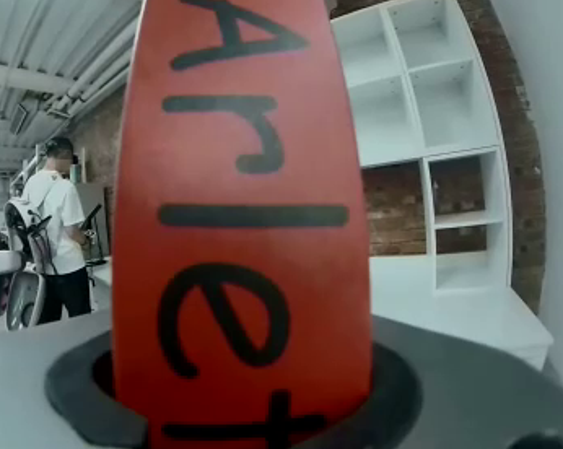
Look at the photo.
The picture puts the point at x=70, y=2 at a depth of 1067 mm.
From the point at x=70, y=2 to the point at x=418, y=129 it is 2742 mm.
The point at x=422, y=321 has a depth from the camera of 726 mm.
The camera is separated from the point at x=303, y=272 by 62 mm.
